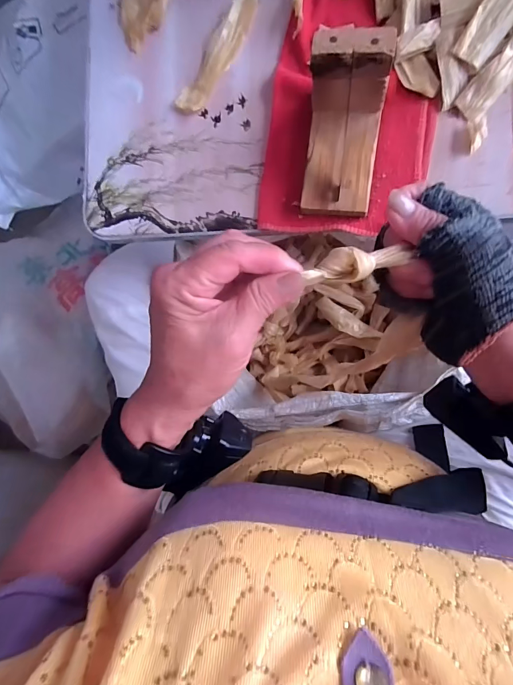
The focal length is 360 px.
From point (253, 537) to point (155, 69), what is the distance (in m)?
0.45

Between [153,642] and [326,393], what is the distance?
0.27m

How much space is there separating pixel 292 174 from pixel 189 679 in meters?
0.37

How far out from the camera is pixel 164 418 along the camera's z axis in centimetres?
21.3

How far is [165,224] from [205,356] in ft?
0.76

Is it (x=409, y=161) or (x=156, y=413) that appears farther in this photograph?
(x=409, y=161)

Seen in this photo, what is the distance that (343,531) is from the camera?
0.631 ft

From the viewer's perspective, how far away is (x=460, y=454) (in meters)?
0.36

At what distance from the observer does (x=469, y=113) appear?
0.32m

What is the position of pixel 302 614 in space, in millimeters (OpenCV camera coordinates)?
(20, 121, 153)

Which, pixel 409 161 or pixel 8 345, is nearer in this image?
pixel 409 161

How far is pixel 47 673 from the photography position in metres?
0.14

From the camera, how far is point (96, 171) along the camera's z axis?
0.40m

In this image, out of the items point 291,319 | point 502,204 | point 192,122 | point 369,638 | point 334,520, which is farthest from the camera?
point 291,319

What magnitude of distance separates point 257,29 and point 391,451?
1.359 feet

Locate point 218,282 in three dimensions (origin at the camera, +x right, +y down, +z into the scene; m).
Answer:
(-0.020, -0.032, 0.196)

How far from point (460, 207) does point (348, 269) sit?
0.09 meters

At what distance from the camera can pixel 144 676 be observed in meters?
0.13

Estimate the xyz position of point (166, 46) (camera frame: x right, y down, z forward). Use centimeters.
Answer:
(-9.2, -30.3, 38.1)

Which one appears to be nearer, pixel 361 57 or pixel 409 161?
pixel 361 57

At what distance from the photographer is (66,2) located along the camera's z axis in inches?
23.41

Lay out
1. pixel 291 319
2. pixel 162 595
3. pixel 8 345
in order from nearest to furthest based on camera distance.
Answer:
pixel 162 595, pixel 291 319, pixel 8 345

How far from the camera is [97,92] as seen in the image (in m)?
0.39
